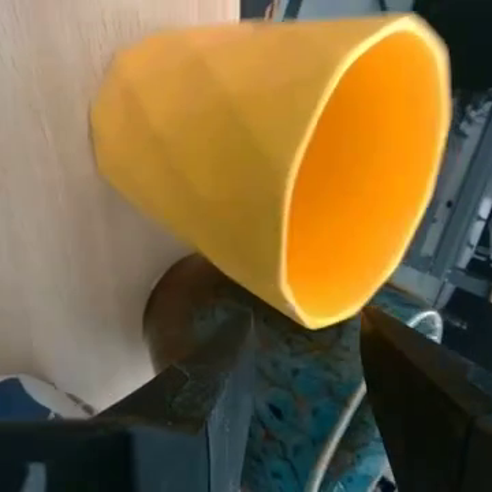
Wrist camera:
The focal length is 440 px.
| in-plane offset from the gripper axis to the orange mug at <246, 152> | 1.6 centimeters left, 3.9 centimeters up. |
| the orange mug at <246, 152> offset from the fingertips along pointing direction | 1.6 centimeters. |
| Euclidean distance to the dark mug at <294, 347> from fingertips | 4.9 centimeters. |
